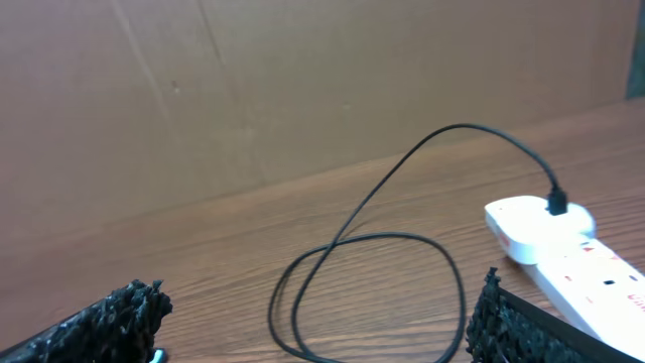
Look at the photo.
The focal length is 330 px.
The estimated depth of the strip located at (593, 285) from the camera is 9.7 inches.
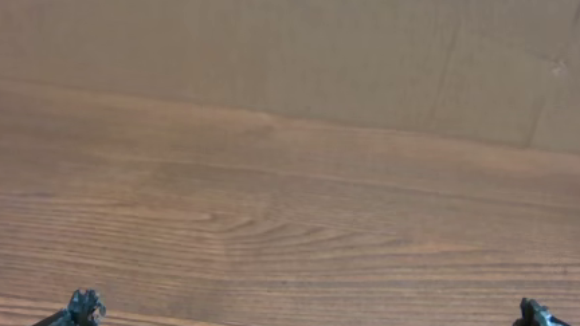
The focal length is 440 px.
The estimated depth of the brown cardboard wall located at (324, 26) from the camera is 22.5 inches.
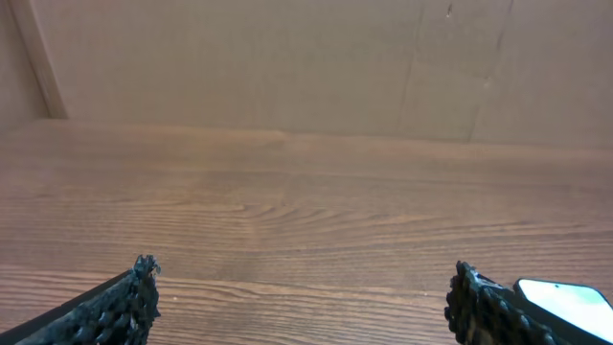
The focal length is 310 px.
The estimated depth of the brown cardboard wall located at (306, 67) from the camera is 22.4 inches.
